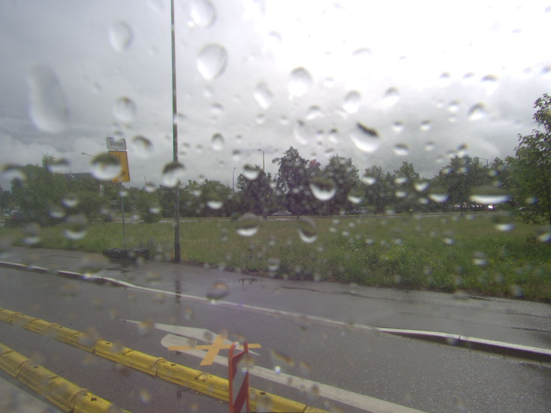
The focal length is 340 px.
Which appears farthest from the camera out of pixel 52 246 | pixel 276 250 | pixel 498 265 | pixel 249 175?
pixel 249 175

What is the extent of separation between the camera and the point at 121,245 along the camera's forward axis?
1192cm

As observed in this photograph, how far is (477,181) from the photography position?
55.3 m

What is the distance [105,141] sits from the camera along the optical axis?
10119 millimetres

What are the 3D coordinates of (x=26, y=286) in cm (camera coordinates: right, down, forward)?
(-521, 160, 701)

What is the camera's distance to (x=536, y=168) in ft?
35.7

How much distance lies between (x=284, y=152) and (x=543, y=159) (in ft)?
132

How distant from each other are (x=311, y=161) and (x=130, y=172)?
4017cm

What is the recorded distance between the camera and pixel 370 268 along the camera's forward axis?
7178mm

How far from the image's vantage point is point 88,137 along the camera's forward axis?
9560 millimetres

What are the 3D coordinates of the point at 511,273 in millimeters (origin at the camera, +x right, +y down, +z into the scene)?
(4412, 1194, 6314)

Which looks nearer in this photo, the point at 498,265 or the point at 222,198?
the point at 498,265

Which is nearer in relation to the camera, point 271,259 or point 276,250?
point 271,259

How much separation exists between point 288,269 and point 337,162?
71656 mm

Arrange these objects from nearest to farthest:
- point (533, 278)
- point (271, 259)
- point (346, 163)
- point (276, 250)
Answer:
point (533, 278) → point (271, 259) → point (276, 250) → point (346, 163)

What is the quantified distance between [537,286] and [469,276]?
1049 millimetres

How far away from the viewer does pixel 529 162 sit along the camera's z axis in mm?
10800

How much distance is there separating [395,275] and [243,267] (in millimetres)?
3578

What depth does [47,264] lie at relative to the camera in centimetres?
939

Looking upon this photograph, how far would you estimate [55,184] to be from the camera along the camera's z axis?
93.9ft

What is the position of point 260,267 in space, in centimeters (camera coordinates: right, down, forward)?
(-38, 145, 835)

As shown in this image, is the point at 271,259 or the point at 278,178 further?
the point at 278,178

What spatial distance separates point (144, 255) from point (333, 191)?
6798 cm
